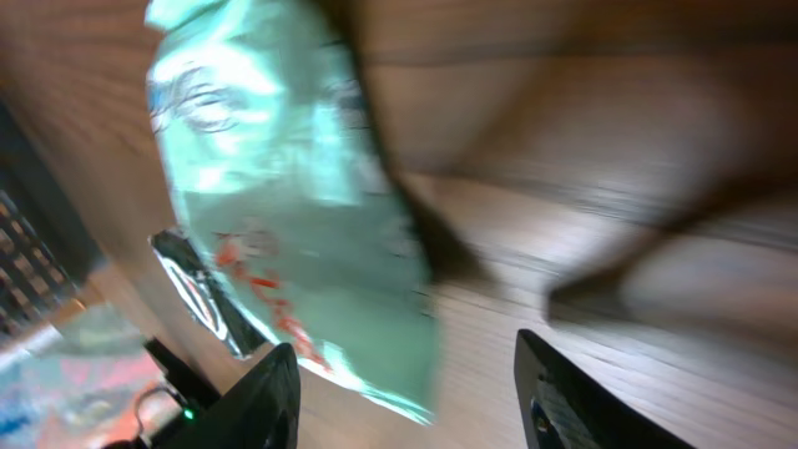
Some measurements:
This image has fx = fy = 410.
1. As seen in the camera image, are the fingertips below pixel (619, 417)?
No.
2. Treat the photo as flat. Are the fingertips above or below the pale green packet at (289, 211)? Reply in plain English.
The fingertips appear below the pale green packet at (289, 211) in the photo.
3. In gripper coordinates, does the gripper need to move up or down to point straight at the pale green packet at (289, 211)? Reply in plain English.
In the tool frame, the vertical direction toward the pale green packet at (289, 211) is up.
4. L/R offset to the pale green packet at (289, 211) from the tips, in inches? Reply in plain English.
The left-right offset of the pale green packet at (289, 211) with respect to the end effector is 0.9 in left.
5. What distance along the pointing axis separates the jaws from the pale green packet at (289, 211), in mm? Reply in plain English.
The approach-axis offset between the TCP and the pale green packet at (289, 211) is 12 mm.
